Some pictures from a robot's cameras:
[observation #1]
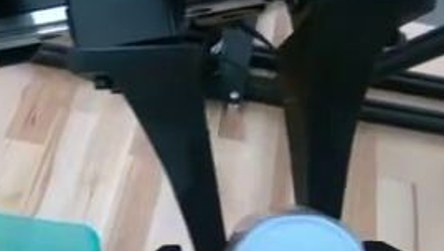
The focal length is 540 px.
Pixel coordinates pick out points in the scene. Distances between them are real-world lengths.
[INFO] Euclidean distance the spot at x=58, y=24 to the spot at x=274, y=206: 437 mm
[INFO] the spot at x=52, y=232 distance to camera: 451 mm
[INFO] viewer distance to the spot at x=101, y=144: 573 mm
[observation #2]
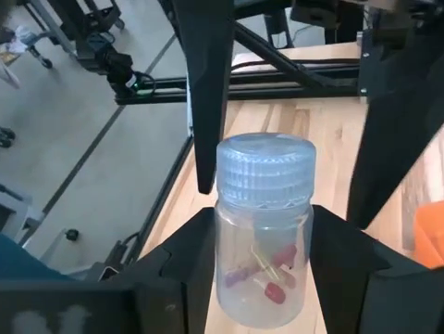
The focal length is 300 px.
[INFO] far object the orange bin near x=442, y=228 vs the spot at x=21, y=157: the spot at x=21, y=157
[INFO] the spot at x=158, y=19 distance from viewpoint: 3403 mm
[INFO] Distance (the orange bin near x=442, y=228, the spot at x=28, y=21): 4242 mm
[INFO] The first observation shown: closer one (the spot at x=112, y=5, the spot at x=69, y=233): the spot at x=112, y=5
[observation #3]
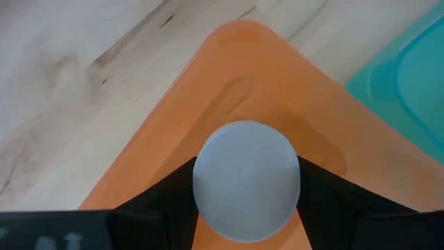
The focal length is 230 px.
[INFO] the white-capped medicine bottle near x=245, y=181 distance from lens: 86 mm
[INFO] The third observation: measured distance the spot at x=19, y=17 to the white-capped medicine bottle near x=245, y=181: 219 mm
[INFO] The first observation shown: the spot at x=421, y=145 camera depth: 611 mm
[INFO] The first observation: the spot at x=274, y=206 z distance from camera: 543 mm
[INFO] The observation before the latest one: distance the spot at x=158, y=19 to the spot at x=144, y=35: 339 mm
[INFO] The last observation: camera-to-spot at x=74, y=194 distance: 180 mm
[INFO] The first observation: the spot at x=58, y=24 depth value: 130 mm
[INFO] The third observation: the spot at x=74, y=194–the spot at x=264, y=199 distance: 168 mm
